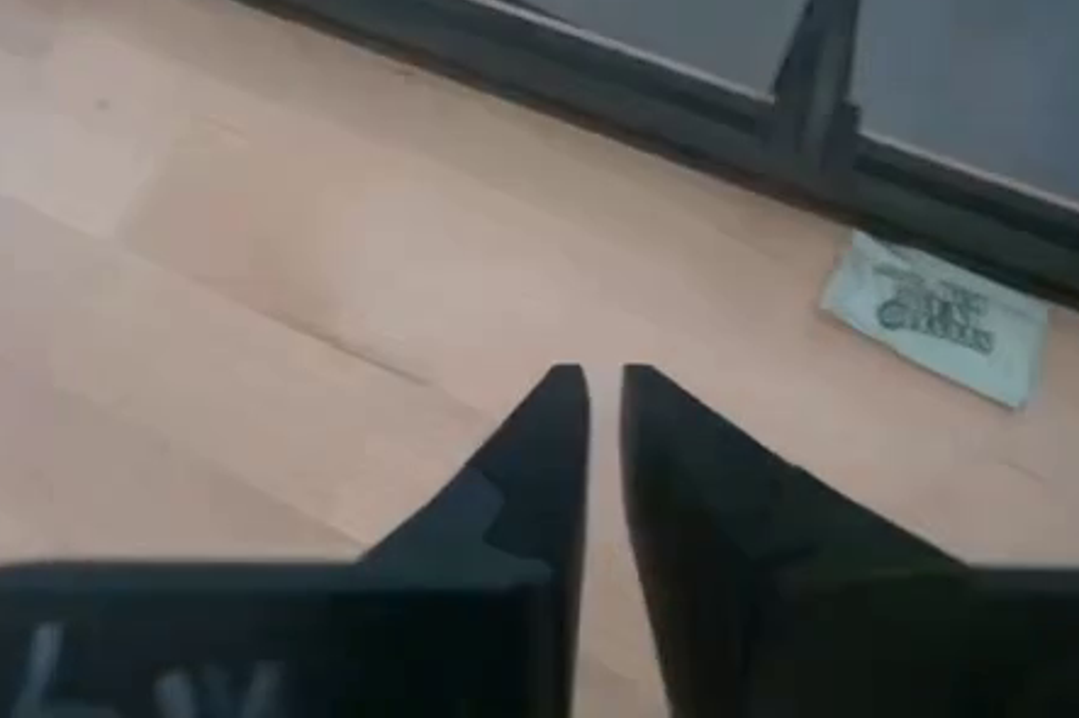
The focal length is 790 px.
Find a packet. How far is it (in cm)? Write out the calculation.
Location: (936, 317)
Opposite edges: (834, 270), (1041, 361)
Apparent span = √((1041 - 834)² + (361 - 270)²) = 226 px
Physical span ≈ 6.5 cm
Distance = focal length × physical span / apparent span = 790 × 6.5 / 226 = 22.7 cm
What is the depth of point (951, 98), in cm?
26.5
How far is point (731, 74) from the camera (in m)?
0.269
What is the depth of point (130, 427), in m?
0.237
